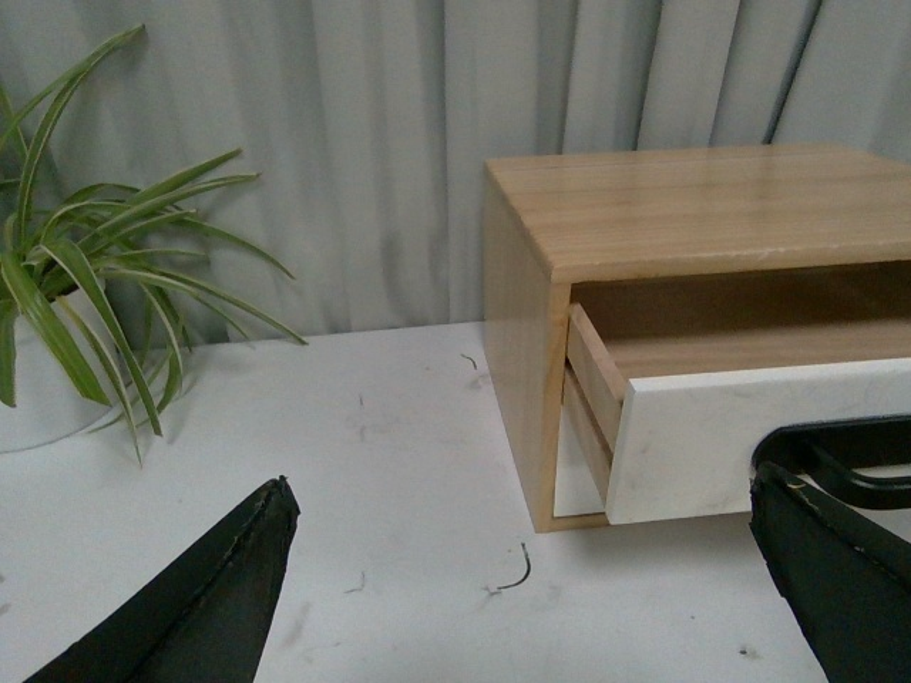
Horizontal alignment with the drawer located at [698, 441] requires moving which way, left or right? right
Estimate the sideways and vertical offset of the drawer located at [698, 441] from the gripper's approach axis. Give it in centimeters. 9.4 right / 8.4 down
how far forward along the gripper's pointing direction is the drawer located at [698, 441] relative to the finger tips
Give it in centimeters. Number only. 11.0
